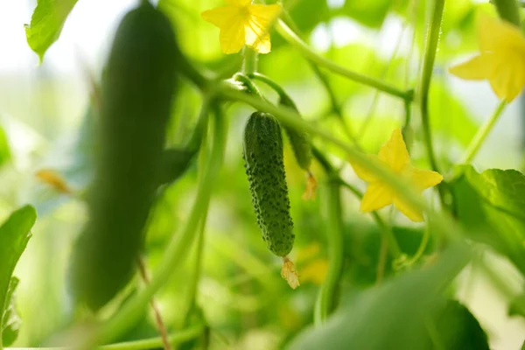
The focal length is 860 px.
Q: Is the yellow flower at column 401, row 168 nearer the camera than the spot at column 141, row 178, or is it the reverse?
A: the spot at column 141, row 178
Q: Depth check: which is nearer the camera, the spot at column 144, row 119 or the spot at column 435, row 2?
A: the spot at column 144, row 119
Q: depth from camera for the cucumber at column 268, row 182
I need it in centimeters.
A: approximately 44.7 cm
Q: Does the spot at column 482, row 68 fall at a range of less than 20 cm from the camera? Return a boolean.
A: false
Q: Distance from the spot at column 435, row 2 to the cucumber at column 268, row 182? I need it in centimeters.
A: approximately 13.8 cm
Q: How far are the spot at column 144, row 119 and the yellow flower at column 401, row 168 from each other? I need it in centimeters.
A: approximately 15.3 cm
